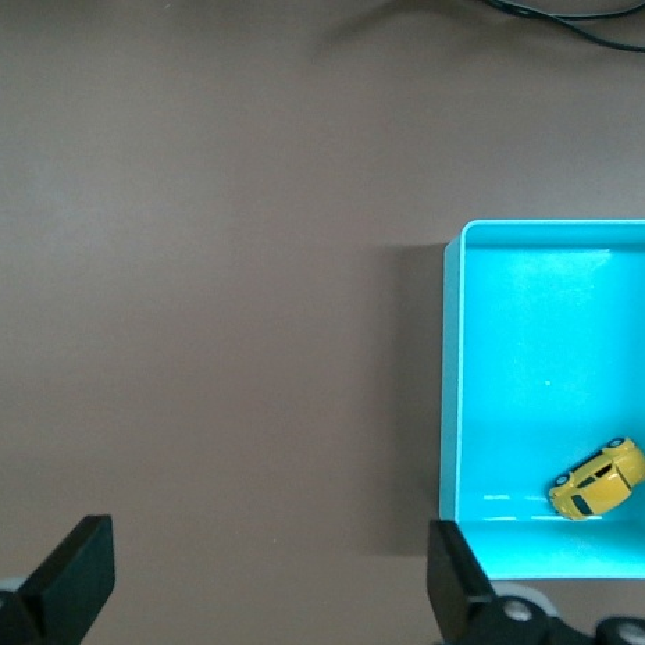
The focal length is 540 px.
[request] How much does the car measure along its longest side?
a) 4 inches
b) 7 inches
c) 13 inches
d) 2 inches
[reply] a
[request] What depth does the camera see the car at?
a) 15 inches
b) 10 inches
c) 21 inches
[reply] c
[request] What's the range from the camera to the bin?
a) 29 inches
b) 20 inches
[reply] b
